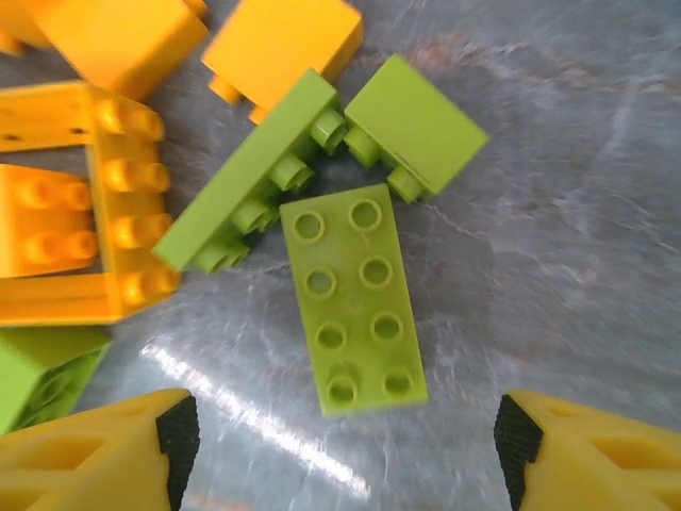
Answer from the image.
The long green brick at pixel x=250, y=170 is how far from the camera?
About 10.7 centimeters.
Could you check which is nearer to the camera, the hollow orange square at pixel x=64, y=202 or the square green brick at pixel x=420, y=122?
The square green brick.
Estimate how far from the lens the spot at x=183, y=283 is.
About 14.3 centimeters.
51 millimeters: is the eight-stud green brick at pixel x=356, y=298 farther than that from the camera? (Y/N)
Y.
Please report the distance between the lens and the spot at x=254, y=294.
About 14.2 centimeters.
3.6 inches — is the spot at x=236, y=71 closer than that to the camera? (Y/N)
N.
